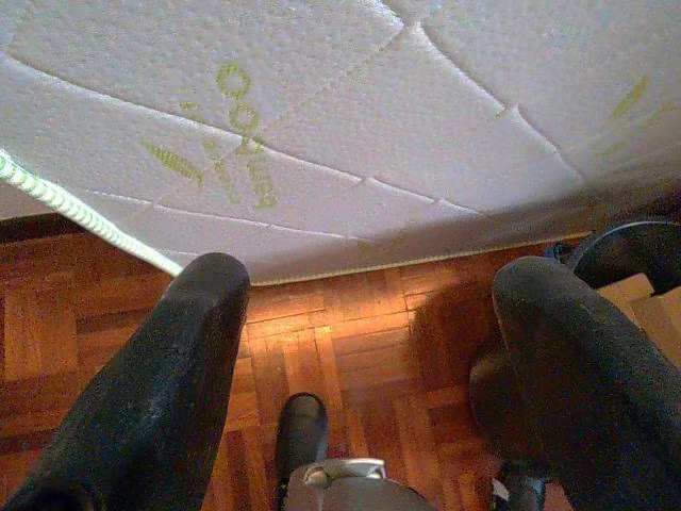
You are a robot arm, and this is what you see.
nearer to lens (the point at column 572, row 295 / the point at column 480, row 84): the point at column 572, row 295
farther of the point at column 629, row 445 and the point at column 246, row 33: the point at column 246, row 33
distance from camera to the point at column 303, row 103: 20.8 cm
nearer to lens (the point at column 420, row 320 / the point at column 260, row 22): the point at column 260, row 22
